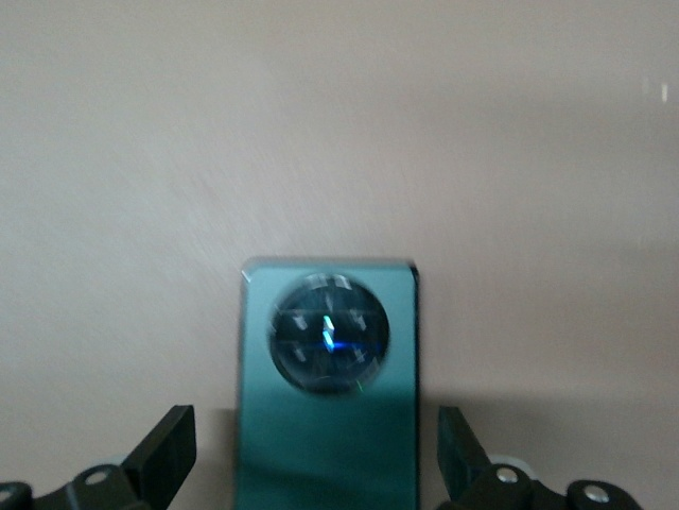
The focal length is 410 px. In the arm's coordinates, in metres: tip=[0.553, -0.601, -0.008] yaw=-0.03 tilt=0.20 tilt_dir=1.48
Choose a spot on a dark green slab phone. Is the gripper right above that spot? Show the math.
Dark green slab phone: at (329, 409)
Going straight down, the gripper lands at: (317, 415)
Gap right in the image ≈ 0.006 m
Gap up in the image ≈ 0.003 m
Image right, in the arm's axes = (cos(yaw), sin(yaw)) = (cos(-0.03), sin(-0.03)) = (1.000, -0.030)
Image up, in the arm's axes = (-sin(yaw), cos(yaw)) = (0.030, 1.000)
Move = gap right * image right + gap up * image up = 0.006 * (1.000, -0.030) + 0.003 * (0.030, 1.000) = (0.006, 0.003) m
New position = tip + move = (0.553, -0.601) + (0.006, 0.003) = (0.559, -0.598) m
Distance to move = sqrt(0.006^2 + 0.003^2) = 0.007 m
Lined up (within 0.02 m)? 0.007 < 0.02, so yes
